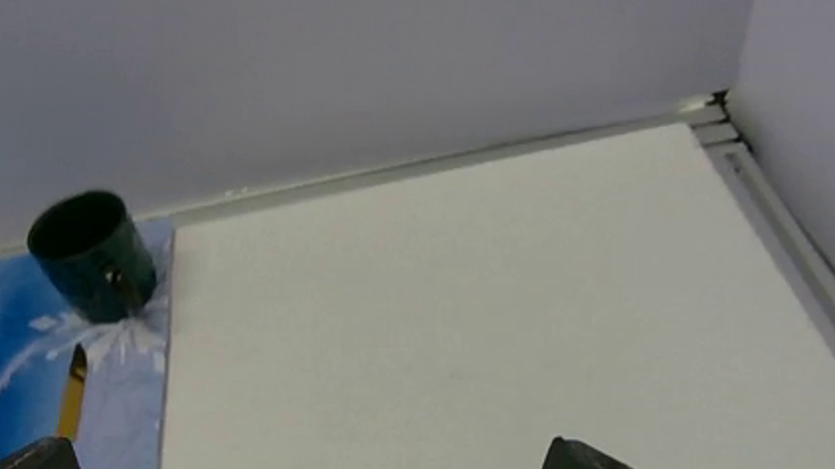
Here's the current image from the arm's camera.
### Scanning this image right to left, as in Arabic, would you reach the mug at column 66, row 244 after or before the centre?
after

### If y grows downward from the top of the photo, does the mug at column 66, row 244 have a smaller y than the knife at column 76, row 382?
yes

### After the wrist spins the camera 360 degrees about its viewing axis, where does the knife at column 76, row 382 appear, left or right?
left

